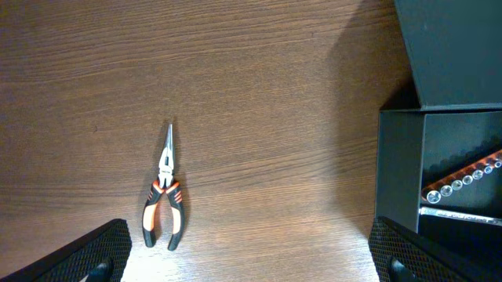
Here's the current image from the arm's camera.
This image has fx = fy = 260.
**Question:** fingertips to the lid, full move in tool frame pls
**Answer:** Right 8.0 inches / up 2.5 inches / forward 8.3 inches.

